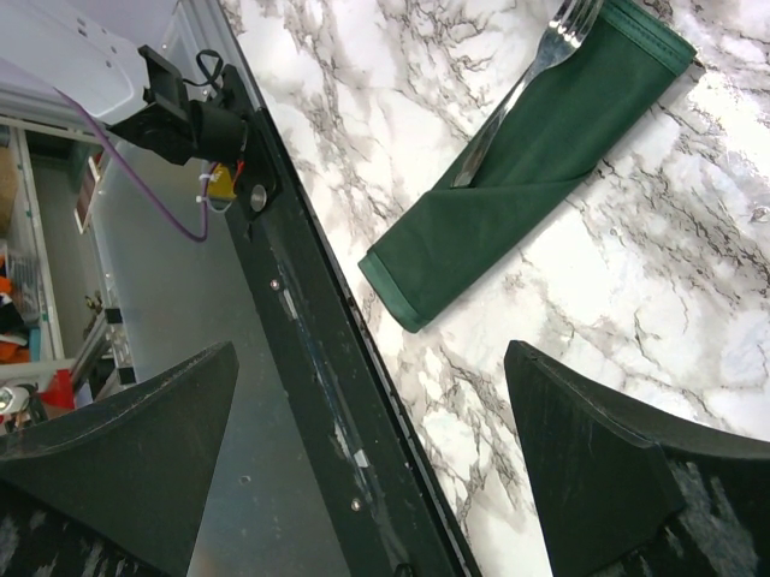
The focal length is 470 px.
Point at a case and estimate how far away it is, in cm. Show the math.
Location: (531, 162)
Edges: (387, 305), (661, 23)
Size in the image = √((661 - 387)² + (305 - 23)²) = 393 px
Real size ≈ 24.6 cm
Distance = focal length × real size / size in the image = 470 × 24.6 / 393 = 29.4 cm
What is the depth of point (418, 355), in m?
0.39
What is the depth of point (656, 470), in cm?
6.6
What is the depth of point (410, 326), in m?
0.37
